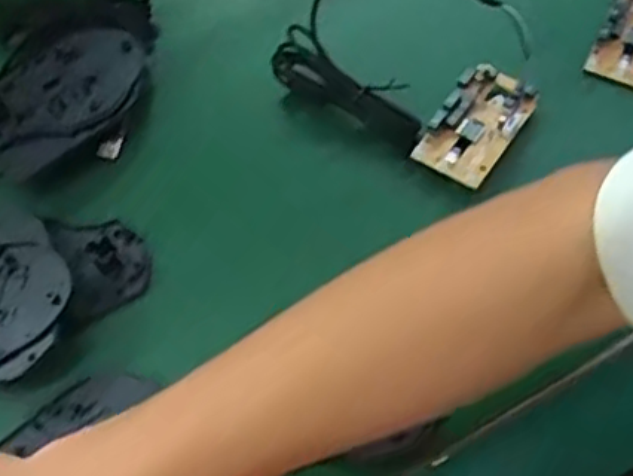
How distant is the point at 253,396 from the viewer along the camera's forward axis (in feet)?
1.14

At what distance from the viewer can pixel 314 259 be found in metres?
0.49

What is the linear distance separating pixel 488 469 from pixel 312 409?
0.13 metres

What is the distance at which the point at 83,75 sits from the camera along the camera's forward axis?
542 mm

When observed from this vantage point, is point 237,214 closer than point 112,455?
No

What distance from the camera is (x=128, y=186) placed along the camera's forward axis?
52.7 cm

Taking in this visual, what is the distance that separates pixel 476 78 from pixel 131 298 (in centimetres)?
23.9

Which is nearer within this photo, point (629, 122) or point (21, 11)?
point (629, 122)

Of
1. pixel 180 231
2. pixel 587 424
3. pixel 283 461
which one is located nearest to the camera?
pixel 283 461

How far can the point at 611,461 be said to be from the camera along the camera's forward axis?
1.341ft

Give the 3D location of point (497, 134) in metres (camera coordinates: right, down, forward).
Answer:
(0.106, -0.061, 0.494)

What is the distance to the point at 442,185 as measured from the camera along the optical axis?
48.6cm

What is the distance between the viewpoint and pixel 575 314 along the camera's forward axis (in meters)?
0.32

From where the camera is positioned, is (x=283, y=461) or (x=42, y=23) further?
(x=42, y=23)

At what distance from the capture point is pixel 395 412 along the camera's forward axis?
34.0 centimetres

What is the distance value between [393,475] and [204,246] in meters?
0.17

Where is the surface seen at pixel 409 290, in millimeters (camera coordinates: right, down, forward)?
(37, 21, 334)

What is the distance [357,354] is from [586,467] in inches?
6.10

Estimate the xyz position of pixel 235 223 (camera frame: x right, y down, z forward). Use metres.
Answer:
(-0.048, -0.008, 0.515)

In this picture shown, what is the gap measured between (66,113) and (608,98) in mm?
327

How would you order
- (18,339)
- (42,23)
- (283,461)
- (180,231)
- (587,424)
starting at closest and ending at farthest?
1. (283,461)
2. (587,424)
3. (18,339)
4. (180,231)
5. (42,23)

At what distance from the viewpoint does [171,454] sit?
0.34 meters

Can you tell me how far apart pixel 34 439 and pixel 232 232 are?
0.512 feet
